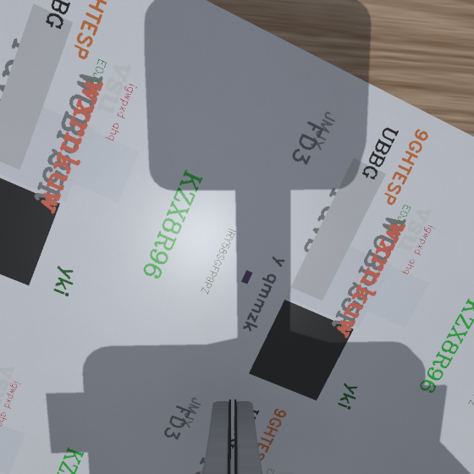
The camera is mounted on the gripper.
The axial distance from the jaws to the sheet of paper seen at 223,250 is 0.8 in.
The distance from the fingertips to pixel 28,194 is 3.4 in.
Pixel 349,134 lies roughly 3.4 in from the fingertips.
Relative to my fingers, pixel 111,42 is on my left.
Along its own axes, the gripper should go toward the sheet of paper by 0.1 in to the left and 1.6 in up.
